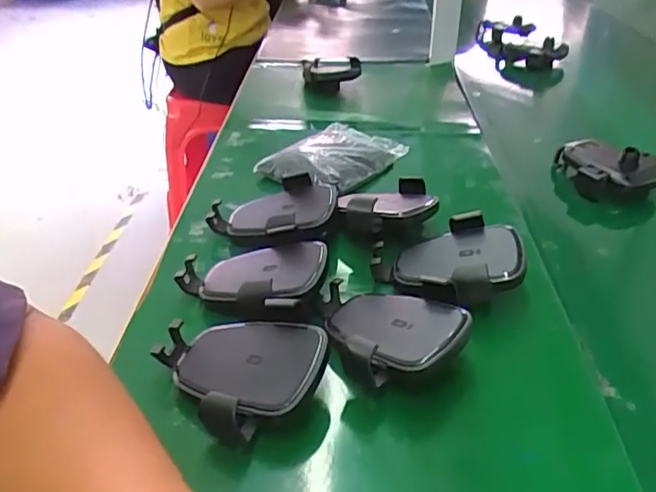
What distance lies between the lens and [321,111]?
788mm

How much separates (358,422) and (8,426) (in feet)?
0.70

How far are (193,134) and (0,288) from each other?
1.23 meters

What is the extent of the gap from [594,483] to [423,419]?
0.11 meters

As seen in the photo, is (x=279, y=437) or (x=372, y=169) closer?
(x=279, y=437)

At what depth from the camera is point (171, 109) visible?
1.45 meters

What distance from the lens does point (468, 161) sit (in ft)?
2.23

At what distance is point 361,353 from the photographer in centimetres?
36.1

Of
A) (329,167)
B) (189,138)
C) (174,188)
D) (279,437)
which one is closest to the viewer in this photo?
(279,437)

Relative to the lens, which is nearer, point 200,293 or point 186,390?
point 186,390

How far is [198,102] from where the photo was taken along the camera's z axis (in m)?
1.34

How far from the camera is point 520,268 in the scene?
0.43 meters

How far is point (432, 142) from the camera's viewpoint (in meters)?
0.69

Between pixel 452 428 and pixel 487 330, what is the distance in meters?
0.10

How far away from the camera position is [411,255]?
0.50 meters

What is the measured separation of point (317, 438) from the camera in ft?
1.22

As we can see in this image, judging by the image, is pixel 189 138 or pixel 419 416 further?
pixel 189 138

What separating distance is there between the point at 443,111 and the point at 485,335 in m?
0.46

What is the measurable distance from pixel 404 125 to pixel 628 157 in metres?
0.26

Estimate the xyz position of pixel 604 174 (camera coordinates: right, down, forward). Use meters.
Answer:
(0.295, -0.076, 0.600)

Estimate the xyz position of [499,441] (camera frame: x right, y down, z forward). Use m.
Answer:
(0.104, 0.118, 0.341)

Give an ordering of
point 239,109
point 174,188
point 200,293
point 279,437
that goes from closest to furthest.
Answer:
point 279,437 → point 200,293 → point 239,109 → point 174,188

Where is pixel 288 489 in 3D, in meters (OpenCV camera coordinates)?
(-0.022, 0.139, 0.323)
